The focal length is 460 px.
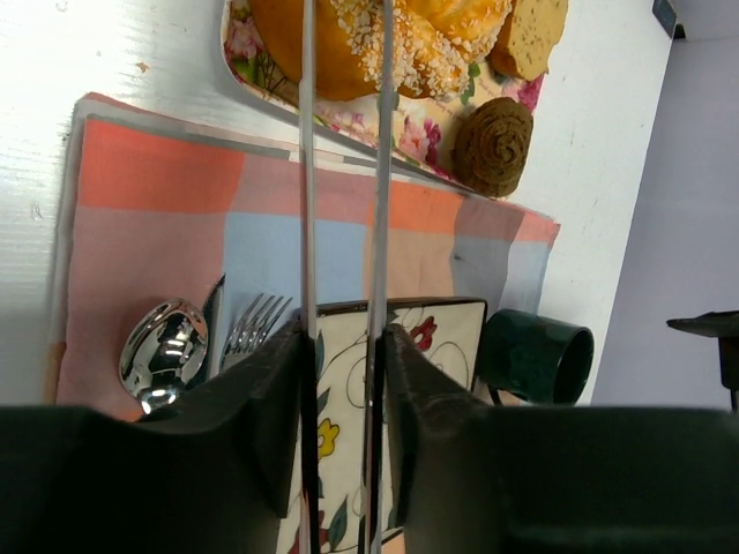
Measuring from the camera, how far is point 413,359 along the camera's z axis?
112mm

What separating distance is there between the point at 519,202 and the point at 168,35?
35.0 cm

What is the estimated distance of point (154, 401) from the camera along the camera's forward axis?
0.224 meters

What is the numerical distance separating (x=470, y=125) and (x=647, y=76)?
1.483ft

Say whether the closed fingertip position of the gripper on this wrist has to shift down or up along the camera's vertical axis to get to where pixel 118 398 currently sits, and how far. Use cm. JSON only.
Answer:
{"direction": "down", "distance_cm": 4.0}

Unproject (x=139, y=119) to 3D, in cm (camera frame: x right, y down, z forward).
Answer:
(-9.7, -7.1, 19.6)

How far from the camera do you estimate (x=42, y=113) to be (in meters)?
0.180

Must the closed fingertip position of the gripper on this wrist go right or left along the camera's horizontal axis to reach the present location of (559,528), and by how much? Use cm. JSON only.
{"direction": "right", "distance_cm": 2.1}

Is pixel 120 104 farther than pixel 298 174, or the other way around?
pixel 298 174

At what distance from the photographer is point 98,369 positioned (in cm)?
20.8

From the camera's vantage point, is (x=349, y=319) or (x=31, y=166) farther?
(x=349, y=319)

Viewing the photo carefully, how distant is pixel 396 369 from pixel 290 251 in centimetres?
17.7

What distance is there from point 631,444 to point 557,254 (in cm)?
55.2

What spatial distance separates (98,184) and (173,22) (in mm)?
84

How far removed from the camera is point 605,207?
0.612 meters

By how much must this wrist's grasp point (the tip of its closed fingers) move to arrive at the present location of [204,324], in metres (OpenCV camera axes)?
(-0.073, 0.005, 0.079)

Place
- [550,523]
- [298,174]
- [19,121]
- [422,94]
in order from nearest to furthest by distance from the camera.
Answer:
[550,523] → [19,121] → [422,94] → [298,174]

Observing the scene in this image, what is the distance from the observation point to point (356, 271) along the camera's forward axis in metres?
0.312

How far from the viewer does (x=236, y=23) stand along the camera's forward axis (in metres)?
0.222

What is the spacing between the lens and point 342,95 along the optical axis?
255mm

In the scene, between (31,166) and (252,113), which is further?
(252,113)

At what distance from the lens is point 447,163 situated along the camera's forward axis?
35.8cm

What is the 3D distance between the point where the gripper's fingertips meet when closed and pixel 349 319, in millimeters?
151

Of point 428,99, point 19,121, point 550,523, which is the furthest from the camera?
point 428,99

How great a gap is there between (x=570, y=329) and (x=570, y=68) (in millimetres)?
272

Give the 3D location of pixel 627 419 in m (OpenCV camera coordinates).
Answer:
(0.020, 0.010, 0.033)

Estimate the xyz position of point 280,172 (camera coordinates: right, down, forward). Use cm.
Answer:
(-4.5, -6.0, 25.0)
